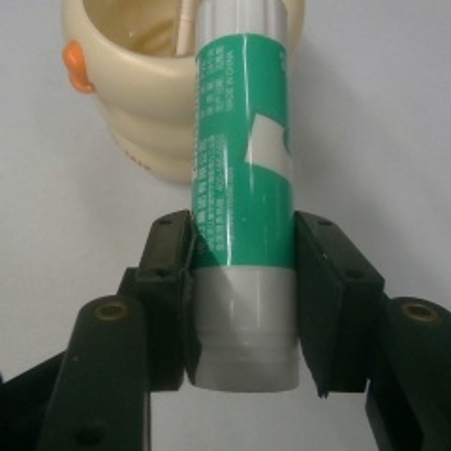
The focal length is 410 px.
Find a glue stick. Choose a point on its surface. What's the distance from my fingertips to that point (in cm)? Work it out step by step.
Where the fingertips would meet: pixel (232, 249), depth ~ 11.2 cm
Glue stick: pixel (243, 260), depth ~ 8.9 cm
Ahead = object depth - fingertip depth = 8.9 - 11.2 = -2.3 cm
Right of the fingertips ~ 0.0 cm
Down from the fingertips ~ 0.1 cm
Straight-line distance = sqrt(ahead**2 + right**2 + down**2) = sqrt((-2.3)**2 + 0.0**2 + 0.1**2) = 2.3 cm
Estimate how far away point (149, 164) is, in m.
0.220
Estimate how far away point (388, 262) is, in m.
0.220
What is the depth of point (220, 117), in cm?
9.9
